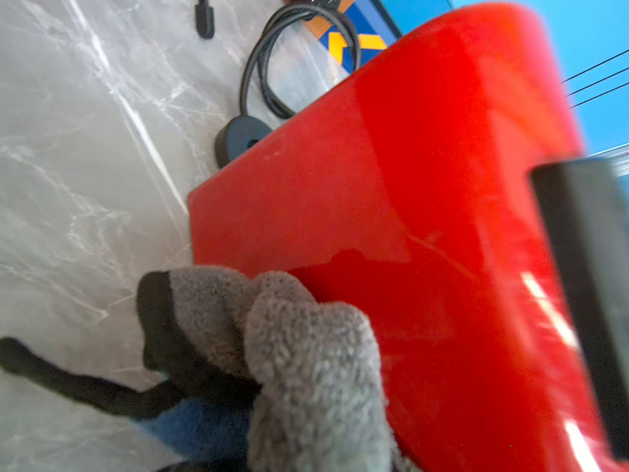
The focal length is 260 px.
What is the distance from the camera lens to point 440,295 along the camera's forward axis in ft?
0.290

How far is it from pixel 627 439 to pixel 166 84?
0.947 ft

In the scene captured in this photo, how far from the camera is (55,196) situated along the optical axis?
0.489 ft

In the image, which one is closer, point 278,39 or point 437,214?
point 437,214

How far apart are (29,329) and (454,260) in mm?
192

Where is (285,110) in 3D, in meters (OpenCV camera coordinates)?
(-0.030, -0.122, 0.273)

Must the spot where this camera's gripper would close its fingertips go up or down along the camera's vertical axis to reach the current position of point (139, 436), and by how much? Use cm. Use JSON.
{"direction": "down", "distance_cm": 5.4}

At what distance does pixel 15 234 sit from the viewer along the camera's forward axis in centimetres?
13.6

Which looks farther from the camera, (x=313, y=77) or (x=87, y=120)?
(x=313, y=77)

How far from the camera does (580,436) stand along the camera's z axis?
0.241 ft

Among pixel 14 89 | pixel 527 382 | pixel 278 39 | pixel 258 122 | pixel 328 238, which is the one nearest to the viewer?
pixel 527 382

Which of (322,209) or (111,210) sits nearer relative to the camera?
(322,209)

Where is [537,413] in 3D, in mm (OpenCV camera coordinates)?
(66, 49, 76)

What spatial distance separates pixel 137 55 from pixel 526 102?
239 mm

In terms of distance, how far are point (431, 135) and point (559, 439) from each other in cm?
9.5

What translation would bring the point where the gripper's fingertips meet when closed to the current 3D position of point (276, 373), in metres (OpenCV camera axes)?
(-0.012, -0.023, -0.041)

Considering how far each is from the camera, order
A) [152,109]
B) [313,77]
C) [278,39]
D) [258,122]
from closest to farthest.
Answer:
1. [152,109]
2. [258,122]
3. [278,39]
4. [313,77]

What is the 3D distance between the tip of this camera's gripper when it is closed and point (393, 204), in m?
0.065

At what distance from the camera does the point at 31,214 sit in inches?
5.57

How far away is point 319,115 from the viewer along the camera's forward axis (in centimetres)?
11.9

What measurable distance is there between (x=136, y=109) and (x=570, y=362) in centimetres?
25.4

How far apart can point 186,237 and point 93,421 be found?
4.07 inches

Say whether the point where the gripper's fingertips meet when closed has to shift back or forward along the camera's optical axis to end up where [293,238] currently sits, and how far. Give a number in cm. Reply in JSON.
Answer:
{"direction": "forward", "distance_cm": 3.4}

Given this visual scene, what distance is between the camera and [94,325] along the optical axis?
0.488ft

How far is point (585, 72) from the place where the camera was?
1.250 ft

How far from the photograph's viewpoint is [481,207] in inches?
3.21

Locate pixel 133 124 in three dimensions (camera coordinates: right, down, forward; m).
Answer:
(-0.121, -0.070, 0.183)
